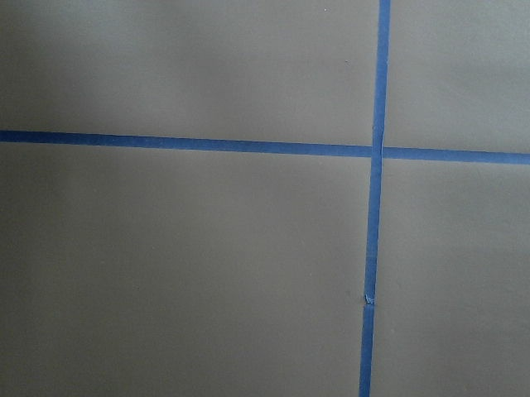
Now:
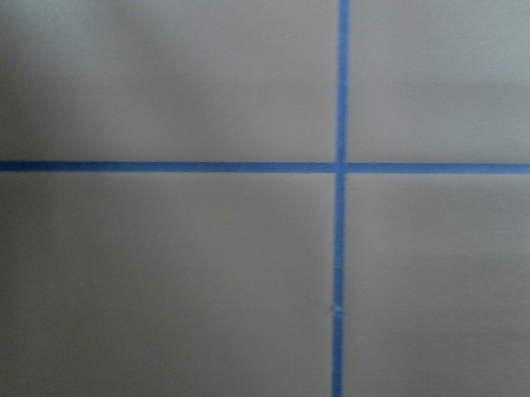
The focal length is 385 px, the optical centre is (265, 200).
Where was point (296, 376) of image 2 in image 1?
[323, 369]
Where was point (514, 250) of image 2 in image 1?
out of view
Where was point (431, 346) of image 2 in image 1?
[464, 342]
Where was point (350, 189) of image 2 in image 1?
[386, 175]
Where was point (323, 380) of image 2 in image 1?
[351, 374]
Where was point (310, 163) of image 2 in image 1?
[345, 145]
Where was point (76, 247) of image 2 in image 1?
[96, 227]
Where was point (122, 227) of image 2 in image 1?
[144, 207]
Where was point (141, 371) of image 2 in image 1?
[160, 359]
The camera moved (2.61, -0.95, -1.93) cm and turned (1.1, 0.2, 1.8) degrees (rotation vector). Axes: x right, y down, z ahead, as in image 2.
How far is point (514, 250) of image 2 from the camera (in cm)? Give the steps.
In image 1: out of view, so can't triangulate
Depth by eye ≈ 37.1 cm
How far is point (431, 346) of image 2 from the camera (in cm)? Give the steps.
In image 1: (464, 342)
Lens distortion: small
Without the rotation = (464, 342) rotated by (-1.1, -0.2, -1.8) degrees = (468, 344)
Shift in x = 468 - 431 = 37 px
Pixels from centre = 468 - 265 = 203 px
Depth = (focal length · move right - pixels from centre · move ahead) / shift = (385 · 2.61 - 203 · (-1.93)) / 37 = (1004.85 - (-391.79)) / 37 = 1396.64 / 37 = 37.7 cm
